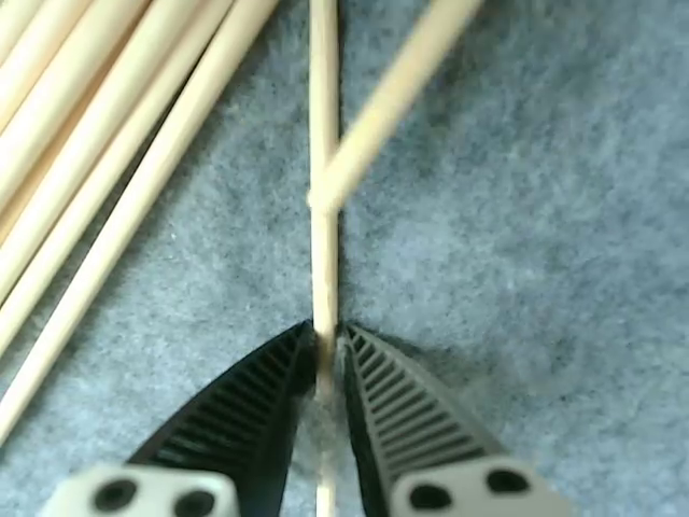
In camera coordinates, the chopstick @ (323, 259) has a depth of 10.6 centimetres.
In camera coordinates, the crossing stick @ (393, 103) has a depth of 7.8 centimetres.
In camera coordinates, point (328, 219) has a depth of 10.3 centimetres.
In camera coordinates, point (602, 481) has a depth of 13.5 centimetres.
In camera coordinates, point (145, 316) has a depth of 11.9 centimetres.
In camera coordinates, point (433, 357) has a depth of 11.9 centimetres.
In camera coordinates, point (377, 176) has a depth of 10.1 centimetres.
